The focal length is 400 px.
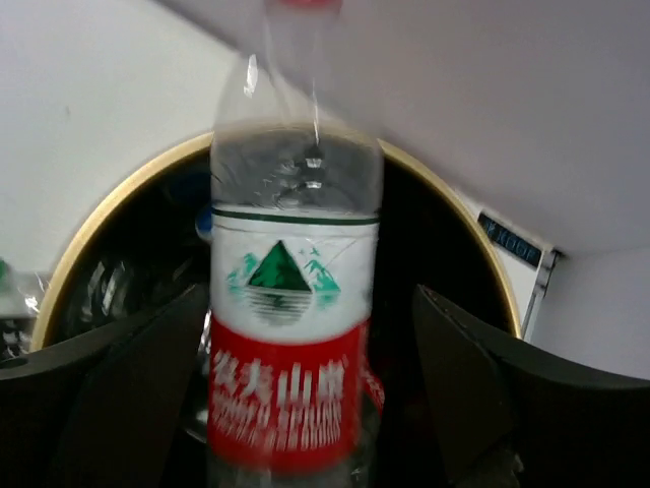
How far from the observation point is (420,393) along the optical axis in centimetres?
25.8

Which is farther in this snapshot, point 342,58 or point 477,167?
point 477,167

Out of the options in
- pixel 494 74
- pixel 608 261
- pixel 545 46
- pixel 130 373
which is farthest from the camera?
pixel 608 261

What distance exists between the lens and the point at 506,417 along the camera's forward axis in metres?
0.076

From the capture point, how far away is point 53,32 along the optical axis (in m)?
0.424

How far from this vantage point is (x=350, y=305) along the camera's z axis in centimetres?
14.2

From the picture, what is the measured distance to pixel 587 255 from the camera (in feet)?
1.803

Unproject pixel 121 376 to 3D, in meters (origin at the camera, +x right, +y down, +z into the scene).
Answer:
(-0.046, 0.029, 0.089)

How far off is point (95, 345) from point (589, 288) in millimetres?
600

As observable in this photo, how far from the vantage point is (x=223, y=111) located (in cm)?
46.1

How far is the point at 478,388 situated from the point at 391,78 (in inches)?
15.39

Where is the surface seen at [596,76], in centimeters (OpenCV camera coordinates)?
(22.3, -14.2, 32.2)

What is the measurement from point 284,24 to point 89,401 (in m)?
0.425

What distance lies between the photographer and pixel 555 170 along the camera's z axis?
43.4 centimetres

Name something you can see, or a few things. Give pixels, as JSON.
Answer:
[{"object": "clear bottle", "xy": [293, 336]}]

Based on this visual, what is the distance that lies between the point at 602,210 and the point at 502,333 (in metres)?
0.460

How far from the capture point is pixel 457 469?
103 mm

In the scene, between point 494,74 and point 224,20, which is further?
point 224,20
